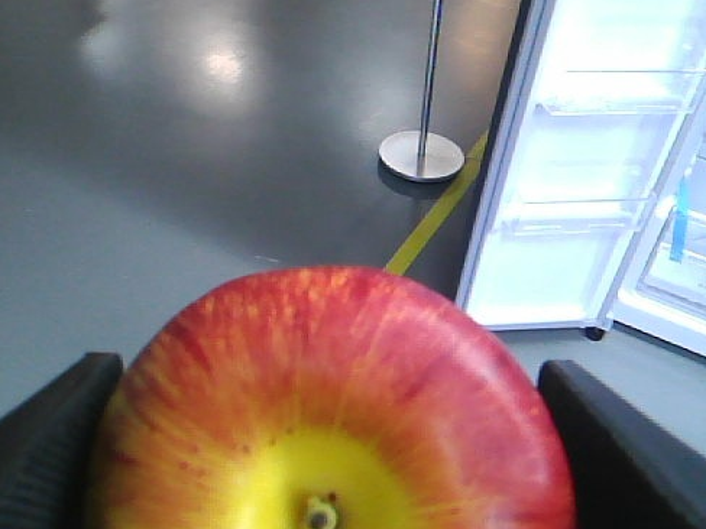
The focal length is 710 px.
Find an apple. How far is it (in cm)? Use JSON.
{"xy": [321, 437], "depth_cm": 9.3}
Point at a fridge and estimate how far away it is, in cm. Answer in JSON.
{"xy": [640, 179], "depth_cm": 140.8}
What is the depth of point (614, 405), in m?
0.10
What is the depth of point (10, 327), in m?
1.66
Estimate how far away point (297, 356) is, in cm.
9.5
